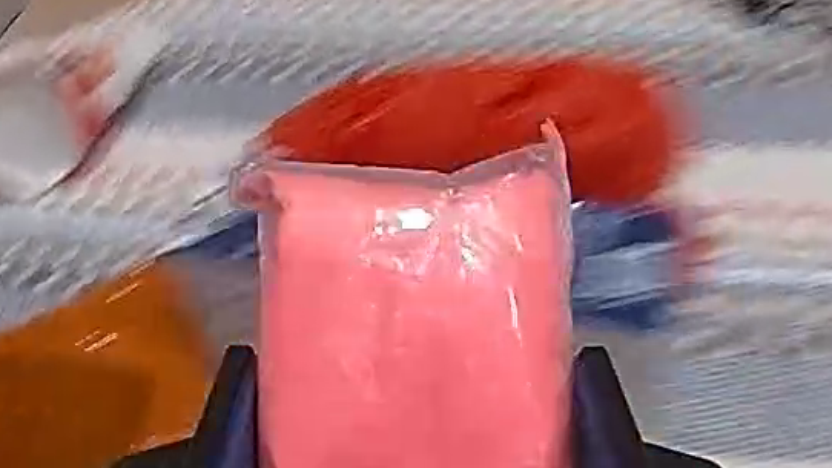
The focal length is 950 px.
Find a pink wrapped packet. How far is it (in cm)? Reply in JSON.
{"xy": [412, 369], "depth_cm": 9.8}
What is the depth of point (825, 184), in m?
0.303
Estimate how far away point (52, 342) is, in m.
0.286
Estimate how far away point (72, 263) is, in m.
0.327
